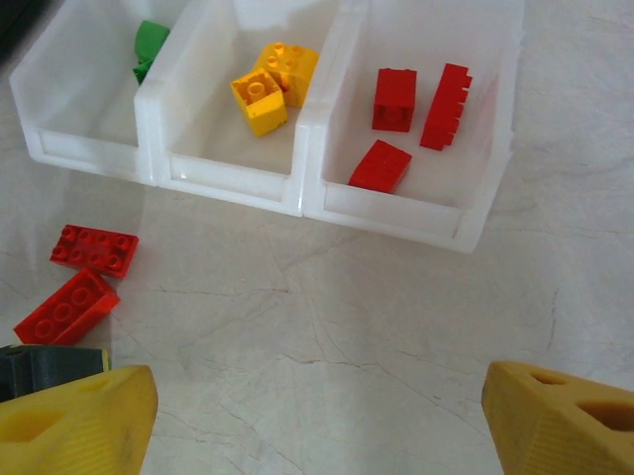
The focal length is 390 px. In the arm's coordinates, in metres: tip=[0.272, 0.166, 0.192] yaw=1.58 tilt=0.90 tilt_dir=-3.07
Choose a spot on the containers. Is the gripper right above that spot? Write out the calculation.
Containers: at (396, 213)
Where the gripper would land: (338, 409)
Offset right in the picture ≈ 0.044 m
Offset up in the picture ≈ 0.120 m
Picture right, in the arm's axes = (cos(yaw), sin(yaw)) = (cos(1.58), sin(1.58)) = (-0.009, 1.000)
Picture up, in the arm's axes = (-sin(yaw), cos(yaw)) = (-1.000, -0.009)
Move = offset right · picture right + offset up · picture up = 0.044 · (-0.009, 1.000) + 0.120 · (-1.000, -0.009) = (-0.120, 0.043) m
Target = tip + move = (0.272, 0.166) + (-0.120, 0.043) = (0.152, 0.209) m
Distance to move = √((-0.120)² + 0.043²) = 0.127 m
Lined up (within 0.02 m)? 0.127 ≥ 0.02, so no
